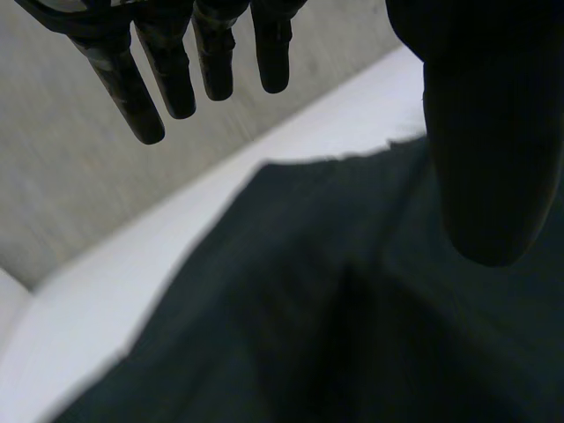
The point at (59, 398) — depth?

14.6 inches.

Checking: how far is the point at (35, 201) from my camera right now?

26.6 inches.

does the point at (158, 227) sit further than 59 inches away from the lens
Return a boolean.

False

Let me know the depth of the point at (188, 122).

28.6 inches.

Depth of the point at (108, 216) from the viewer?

28.8 inches.

